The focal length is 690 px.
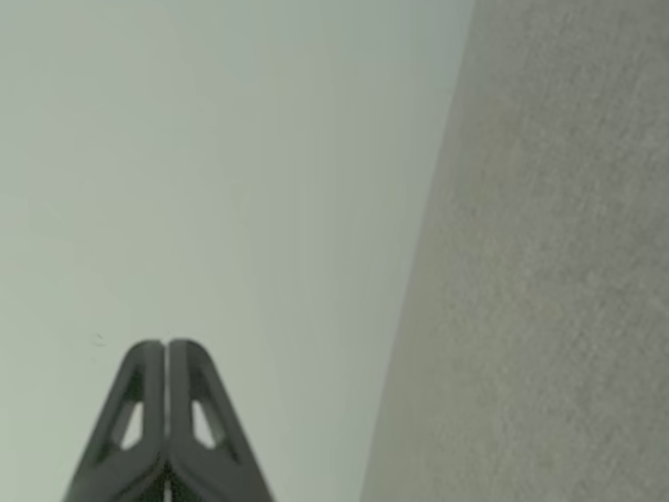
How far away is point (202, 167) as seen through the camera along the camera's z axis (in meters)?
0.621

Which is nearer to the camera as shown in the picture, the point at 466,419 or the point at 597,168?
the point at 597,168

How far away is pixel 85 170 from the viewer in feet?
1.962

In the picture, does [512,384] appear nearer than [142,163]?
Yes

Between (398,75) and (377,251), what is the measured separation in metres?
0.167

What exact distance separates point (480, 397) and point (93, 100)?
1.359 feet

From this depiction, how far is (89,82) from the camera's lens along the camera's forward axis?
0.566m

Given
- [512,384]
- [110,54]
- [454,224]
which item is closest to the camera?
[512,384]

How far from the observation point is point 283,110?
2.015 feet

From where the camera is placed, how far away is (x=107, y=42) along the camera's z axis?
555 mm

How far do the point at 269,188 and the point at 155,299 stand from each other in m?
0.161

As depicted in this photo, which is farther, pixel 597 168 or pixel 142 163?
pixel 142 163

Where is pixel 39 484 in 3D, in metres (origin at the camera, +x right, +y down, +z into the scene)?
(-0.349, 0.281, 0.750)

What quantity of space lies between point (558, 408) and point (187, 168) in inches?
17.08

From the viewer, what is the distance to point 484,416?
32.3 centimetres

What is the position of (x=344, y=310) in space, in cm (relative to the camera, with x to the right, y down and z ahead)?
(0.9, 6.1, 72.8)

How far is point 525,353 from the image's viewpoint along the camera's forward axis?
290 millimetres

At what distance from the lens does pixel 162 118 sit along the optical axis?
594mm

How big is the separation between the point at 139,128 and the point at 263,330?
24.9 cm

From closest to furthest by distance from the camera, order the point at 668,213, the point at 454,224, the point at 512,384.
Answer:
the point at 668,213, the point at 512,384, the point at 454,224

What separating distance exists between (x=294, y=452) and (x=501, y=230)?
0.569 meters

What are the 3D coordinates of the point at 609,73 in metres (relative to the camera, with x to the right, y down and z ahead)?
(0.085, -0.056, 0.250)

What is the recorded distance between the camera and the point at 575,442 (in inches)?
9.94
